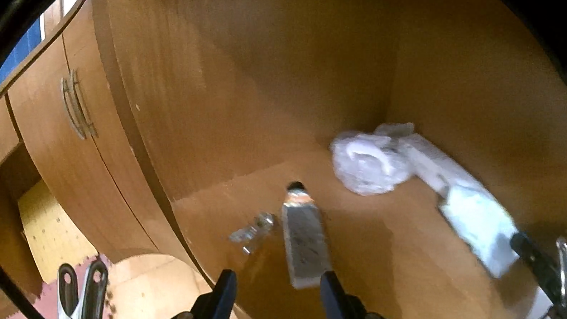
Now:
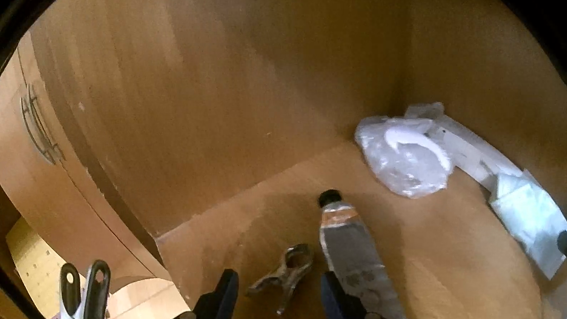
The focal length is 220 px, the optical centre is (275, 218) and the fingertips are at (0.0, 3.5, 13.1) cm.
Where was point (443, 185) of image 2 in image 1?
[390, 188]
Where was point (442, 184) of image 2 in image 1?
[389, 187]
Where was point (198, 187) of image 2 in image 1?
[207, 169]
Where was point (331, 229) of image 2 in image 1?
[291, 207]
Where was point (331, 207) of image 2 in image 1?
[294, 192]
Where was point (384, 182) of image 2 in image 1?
[342, 181]
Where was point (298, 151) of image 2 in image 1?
[283, 153]
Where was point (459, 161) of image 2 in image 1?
[420, 172]
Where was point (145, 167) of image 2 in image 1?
[174, 152]
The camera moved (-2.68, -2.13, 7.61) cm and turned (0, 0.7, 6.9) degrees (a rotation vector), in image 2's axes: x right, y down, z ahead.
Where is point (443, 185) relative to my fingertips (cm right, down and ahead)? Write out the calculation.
In image 1: (390, 188)
Lens distortion: too large to triangulate
Depth ≈ 15.2 cm
Right of the camera ≈ 15.0 cm
Down from the camera ≈ -2.9 cm
Offset = (right, down, depth) - fingertips = (15.0, -2.9, 15.2) - (0.0, 3.5, 13.1) = (15.0, -6.4, 2.1) cm
Between the fingers? no
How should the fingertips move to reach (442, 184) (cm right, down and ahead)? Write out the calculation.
In image 1: (389, 187)
Lens distortion: too large to triangulate
Depth ≈ 15.1 cm
Right of the camera ≈ 14.8 cm
Down from the camera ≈ -3.0 cm
Offset = (right, down, depth) - fingertips = (14.8, -3.0, 15.1) - (0.0, 3.5, 13.1) = (14.8, -6.5, 2.0) cm
Between the fingers? no
